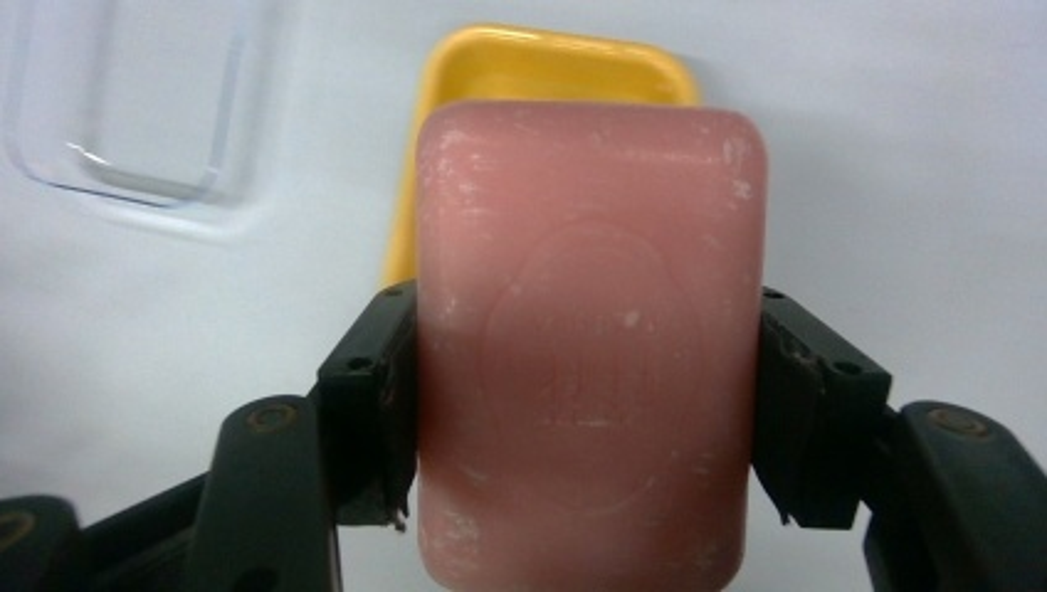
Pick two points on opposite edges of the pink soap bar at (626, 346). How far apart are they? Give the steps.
Actual span: about 4.4 cm
Edges: (421, 346), (754, 346)
Apparent span = 754 - 421 = 333 px
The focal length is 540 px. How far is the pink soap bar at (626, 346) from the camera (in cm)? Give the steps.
Distance = focal length * actual span / apparent span = 540 * 4.4 / 333 = 7.1 cm
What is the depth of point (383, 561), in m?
0.23
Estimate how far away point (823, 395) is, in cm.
6.5
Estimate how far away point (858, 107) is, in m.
0.20
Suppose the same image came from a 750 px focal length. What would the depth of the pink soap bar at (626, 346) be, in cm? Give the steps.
Distance = focal length * actual span / apparent span = 750 * 4.4 / 333 = 9.9 cm
